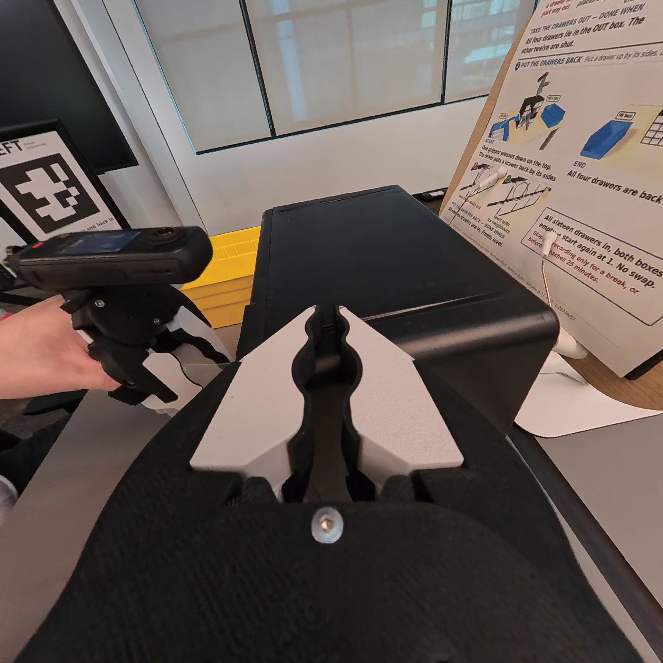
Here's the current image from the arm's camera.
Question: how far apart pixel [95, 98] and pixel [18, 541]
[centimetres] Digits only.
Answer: 146.9

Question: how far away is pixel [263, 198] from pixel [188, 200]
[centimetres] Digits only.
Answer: 68.5

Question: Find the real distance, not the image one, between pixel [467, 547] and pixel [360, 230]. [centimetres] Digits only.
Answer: 22.7

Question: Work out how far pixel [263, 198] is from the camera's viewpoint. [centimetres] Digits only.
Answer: 271.9

